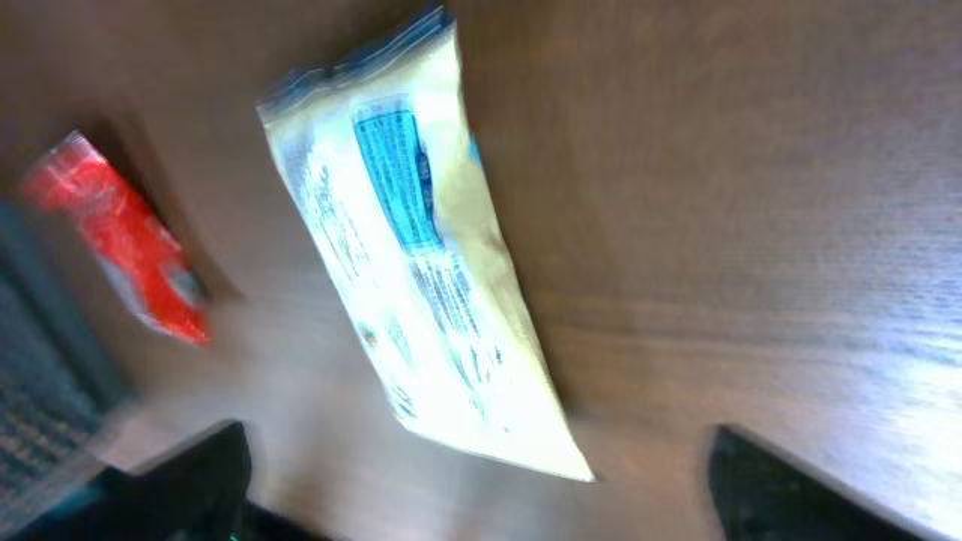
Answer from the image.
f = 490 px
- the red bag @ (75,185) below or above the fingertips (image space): above
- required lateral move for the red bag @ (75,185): left
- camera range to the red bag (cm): 35.6
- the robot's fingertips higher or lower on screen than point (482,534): higher
